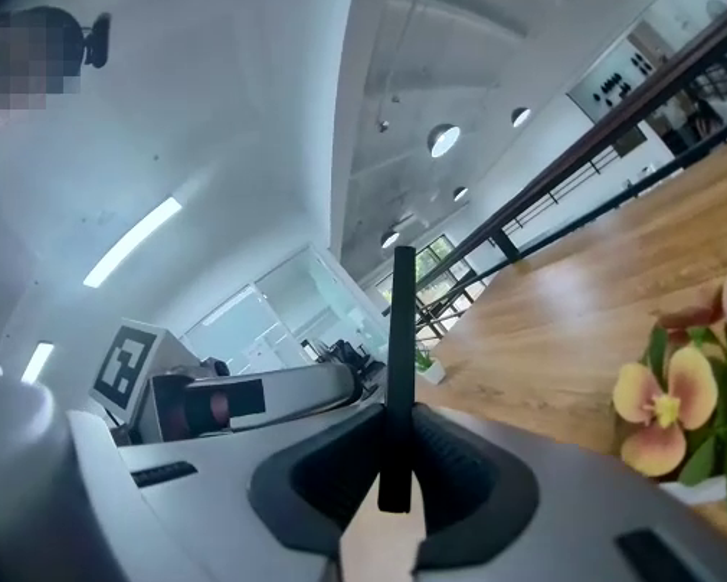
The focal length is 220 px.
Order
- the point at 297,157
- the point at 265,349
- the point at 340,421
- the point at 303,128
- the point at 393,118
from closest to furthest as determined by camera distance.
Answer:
the point at 340,421
the point at 303,128
the point at 297,157
the point at 265,349
the point at 393,118

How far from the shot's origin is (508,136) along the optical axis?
12.359ft

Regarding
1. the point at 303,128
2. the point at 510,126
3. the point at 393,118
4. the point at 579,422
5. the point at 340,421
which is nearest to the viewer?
the point at 340,421

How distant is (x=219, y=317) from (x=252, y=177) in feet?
5.711

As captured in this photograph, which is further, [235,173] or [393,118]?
[393,118]

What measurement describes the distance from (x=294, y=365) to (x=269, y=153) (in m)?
2.500

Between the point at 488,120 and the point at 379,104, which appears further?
the point at 488,120

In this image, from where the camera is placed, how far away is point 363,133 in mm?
2914

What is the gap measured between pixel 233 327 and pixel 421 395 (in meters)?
2.672

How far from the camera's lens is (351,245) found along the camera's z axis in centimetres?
508.3

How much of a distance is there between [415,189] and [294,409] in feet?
19.516

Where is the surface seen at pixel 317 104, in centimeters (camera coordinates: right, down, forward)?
(-36.6, -131.4, 129.1)

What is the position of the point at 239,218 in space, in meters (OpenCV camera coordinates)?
(-1.702, -0.988, 2.781)

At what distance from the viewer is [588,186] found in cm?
294.6

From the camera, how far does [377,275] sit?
211.68 inches

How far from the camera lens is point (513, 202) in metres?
0.740

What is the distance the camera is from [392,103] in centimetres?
260.9

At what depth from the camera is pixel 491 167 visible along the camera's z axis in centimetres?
488.0

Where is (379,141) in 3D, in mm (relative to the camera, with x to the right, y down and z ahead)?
(198, -2496, 3267)

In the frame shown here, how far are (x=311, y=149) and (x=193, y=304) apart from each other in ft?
7.403

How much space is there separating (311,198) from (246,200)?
40.62 inches

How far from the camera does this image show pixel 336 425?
8.2 cm

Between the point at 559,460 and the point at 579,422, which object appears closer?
the point at 559,460
